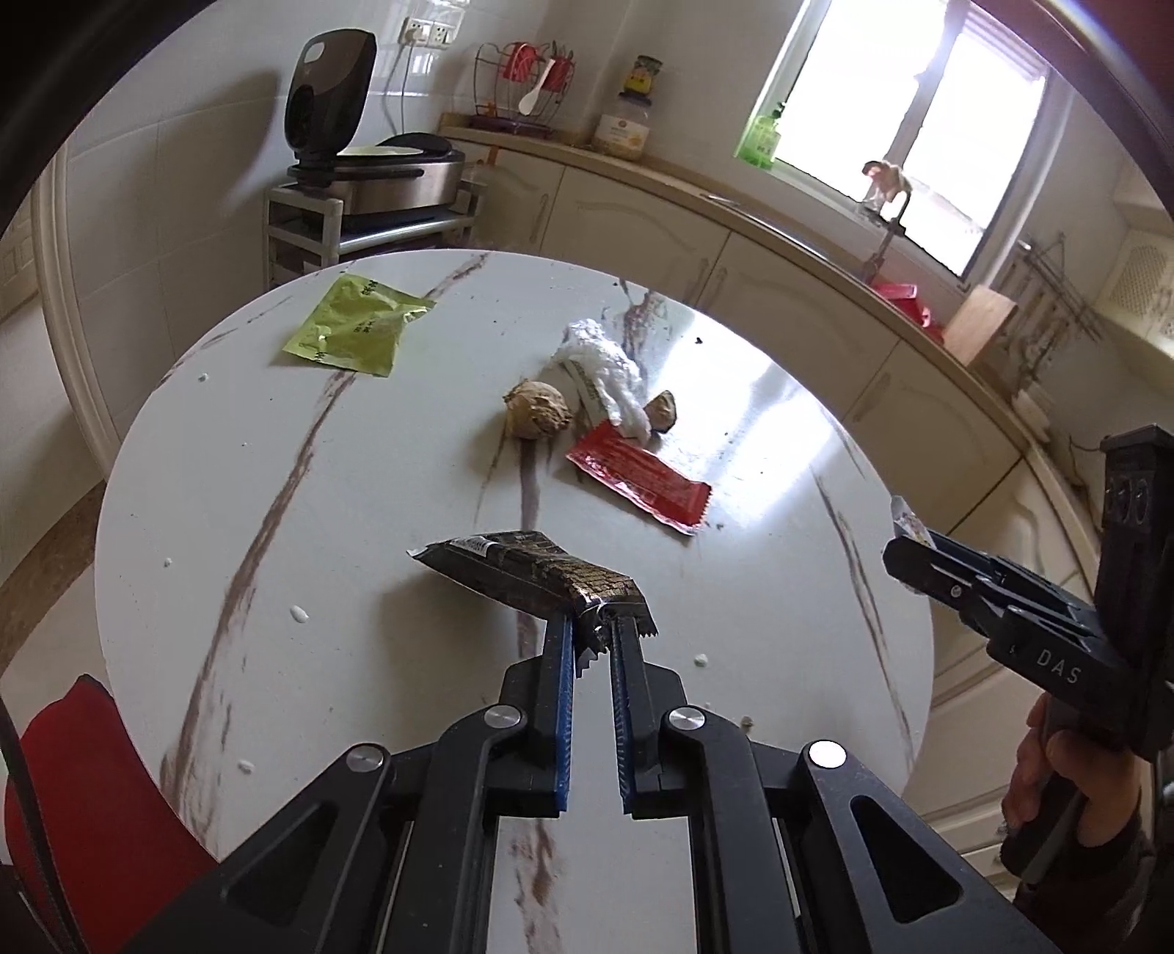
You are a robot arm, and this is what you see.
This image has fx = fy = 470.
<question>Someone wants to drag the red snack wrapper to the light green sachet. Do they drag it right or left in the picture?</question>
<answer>Left</answer>
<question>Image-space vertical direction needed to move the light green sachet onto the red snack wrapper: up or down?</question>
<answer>Down</answer>
